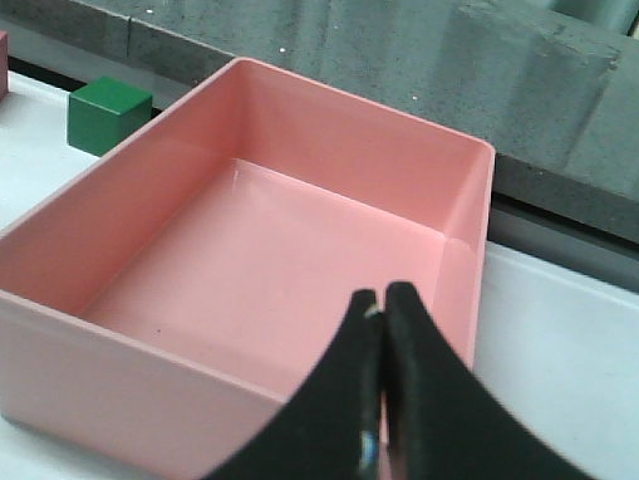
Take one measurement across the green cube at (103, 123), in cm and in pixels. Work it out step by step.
Real size ≈ 6.7 cm
Edges: (92, 153), (119, 81)
Size in the image = √((119 − 92)² + (153 − 81)²) = 77 px
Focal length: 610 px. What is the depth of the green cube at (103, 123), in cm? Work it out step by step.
Depth = focal length × real size ÷ size in the image = 610 × 6.7 ÷ 77 = 53.1 cm
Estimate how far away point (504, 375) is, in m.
0.447
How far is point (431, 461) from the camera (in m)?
0.063
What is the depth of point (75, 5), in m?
0.563
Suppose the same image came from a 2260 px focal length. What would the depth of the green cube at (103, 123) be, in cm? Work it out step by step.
Depth = focal length × real size ÷ size in the image = 2260 × 6.7 ÷ 77 = 196.6 cm
